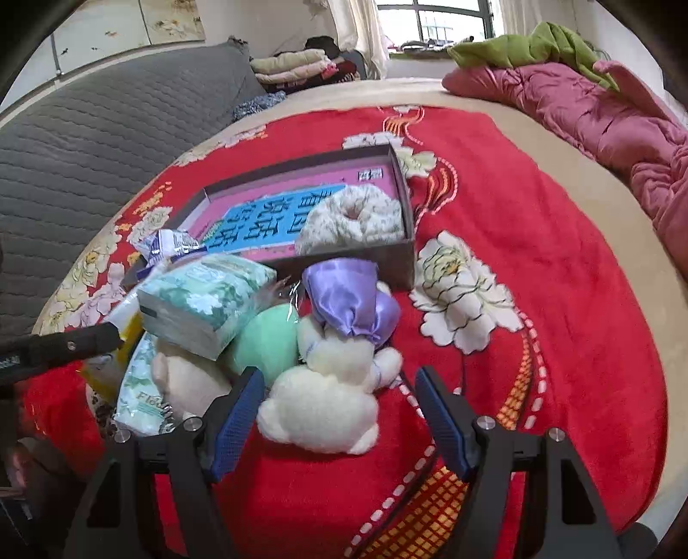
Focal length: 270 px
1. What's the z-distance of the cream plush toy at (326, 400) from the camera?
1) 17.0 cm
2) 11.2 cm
2
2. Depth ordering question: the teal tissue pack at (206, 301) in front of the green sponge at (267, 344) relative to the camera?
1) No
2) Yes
2
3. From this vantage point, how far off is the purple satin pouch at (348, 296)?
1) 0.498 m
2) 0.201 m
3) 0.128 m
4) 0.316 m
3
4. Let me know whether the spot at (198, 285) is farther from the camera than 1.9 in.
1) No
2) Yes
2
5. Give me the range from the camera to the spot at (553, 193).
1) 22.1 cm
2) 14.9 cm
1
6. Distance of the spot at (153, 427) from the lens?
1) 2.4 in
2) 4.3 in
2
